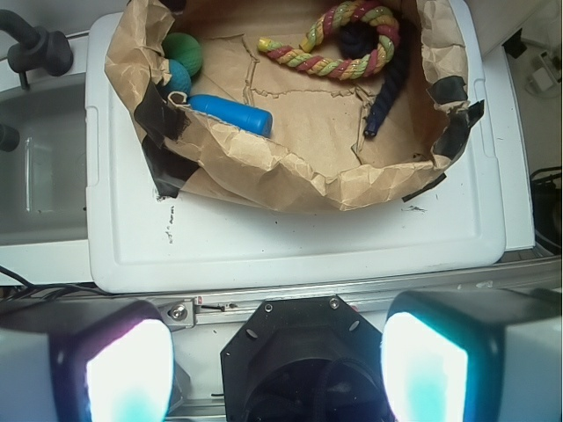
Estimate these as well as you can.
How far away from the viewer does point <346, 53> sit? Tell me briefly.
About 29.3 cm from the camera.

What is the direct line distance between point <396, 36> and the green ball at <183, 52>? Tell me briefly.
Around 20.8 cm, point to point.

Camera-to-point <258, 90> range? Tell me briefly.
I'd say 29.7 cm.

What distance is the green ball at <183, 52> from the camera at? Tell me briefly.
Somewhere near 27.4 cm.

